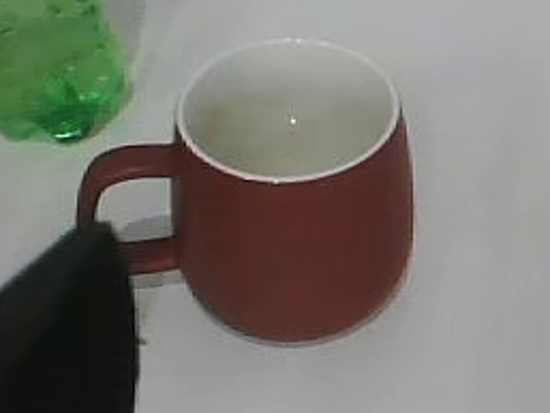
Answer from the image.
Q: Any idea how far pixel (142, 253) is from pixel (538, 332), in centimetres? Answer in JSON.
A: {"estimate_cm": 14.0}
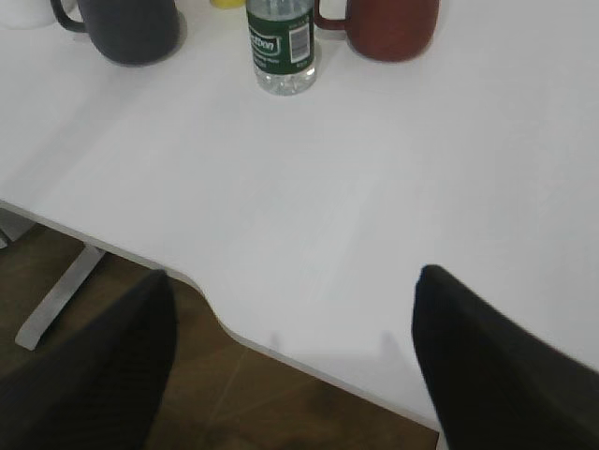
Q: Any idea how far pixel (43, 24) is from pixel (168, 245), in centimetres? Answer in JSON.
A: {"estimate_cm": 32.3}
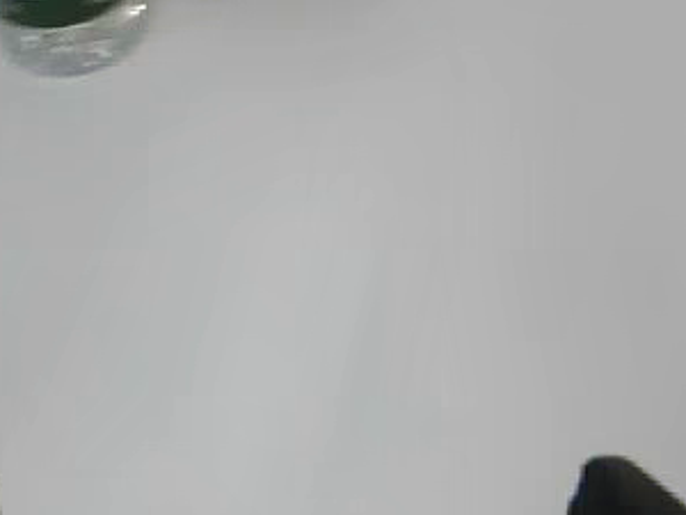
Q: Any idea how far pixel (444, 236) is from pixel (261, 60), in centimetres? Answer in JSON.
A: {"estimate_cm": 10.5}
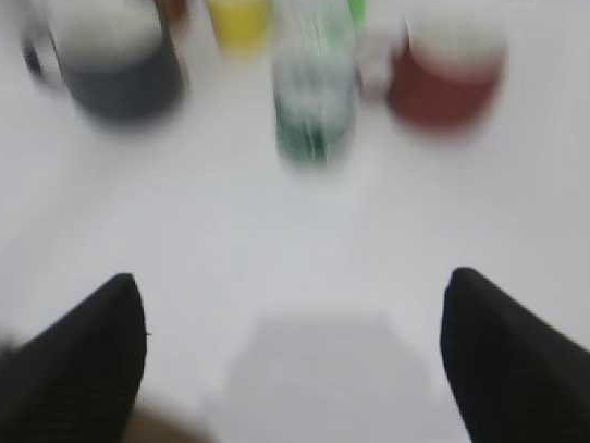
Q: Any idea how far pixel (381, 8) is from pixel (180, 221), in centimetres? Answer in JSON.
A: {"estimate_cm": 26.7}
